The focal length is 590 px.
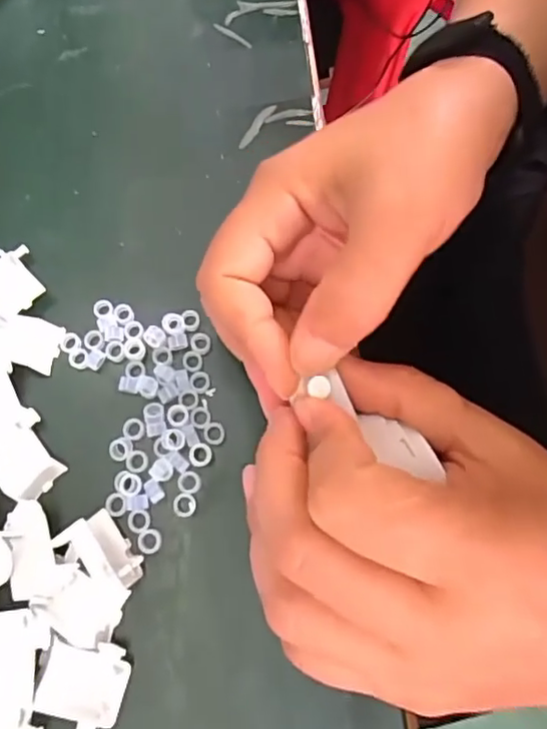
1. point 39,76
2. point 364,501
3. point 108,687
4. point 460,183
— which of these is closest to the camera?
point 364,501

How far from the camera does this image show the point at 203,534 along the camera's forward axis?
0.25 meters

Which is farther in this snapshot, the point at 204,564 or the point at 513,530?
the point at 204,564

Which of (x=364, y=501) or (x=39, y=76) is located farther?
(x=39, y=76)

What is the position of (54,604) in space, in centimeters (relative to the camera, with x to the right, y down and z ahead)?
(-8.4, 8.6, 23.7)

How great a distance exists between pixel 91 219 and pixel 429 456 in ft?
0.60

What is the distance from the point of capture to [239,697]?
9.52 inches

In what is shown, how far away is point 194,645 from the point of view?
244 millimetres

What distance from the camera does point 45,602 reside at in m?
0.24

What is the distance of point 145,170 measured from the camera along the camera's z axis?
278 mm

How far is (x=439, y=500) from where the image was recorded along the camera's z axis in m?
0.17

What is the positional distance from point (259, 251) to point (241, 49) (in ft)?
0.56

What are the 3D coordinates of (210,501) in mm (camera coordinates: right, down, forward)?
(-27, 51, 251)

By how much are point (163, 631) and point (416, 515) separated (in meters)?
0.12

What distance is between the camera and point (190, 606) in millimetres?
245

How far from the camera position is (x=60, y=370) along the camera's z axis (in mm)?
257

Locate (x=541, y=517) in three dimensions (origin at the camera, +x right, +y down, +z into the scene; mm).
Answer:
(72, 38, 186)

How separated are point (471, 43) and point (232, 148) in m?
0.12

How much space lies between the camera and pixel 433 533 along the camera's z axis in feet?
0.55

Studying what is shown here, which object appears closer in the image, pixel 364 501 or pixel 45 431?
pixel 364 501

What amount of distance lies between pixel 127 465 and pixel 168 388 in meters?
0.04

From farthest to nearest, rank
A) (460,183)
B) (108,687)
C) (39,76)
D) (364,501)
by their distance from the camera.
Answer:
(39,76), (108,687), (460,183), (364,501)
